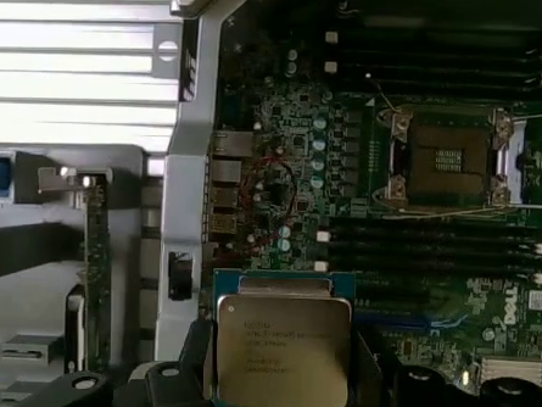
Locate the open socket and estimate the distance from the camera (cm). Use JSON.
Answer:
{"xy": [448, 160], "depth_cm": 34.5}

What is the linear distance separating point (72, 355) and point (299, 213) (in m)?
0.18

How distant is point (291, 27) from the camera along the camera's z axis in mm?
350

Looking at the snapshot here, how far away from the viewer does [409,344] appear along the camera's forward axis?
1.149 ft

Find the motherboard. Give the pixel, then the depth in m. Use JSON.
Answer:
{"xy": [419, 256], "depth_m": 0.348}

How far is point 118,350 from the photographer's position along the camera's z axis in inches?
14.27

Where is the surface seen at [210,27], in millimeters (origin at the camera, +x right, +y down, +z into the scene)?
(-27, -78, 211)

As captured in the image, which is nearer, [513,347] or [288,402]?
[288,402]

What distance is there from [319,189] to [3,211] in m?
0.24

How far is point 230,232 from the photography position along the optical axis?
0.34 m

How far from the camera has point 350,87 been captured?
34.7 cm

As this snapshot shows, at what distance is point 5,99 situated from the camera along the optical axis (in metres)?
0.36

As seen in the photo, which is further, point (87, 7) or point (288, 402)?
point (87, 7)

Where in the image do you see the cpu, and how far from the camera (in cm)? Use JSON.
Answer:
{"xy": [284, 353], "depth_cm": 13.7}

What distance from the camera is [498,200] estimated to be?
0.34m

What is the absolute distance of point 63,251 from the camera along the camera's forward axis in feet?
1.16

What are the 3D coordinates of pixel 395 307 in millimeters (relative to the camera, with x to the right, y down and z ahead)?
(89, 75, 351)

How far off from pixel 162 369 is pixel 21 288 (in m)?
0.30

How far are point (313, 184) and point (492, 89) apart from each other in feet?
0.47

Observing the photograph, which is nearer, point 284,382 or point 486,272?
point 284,382
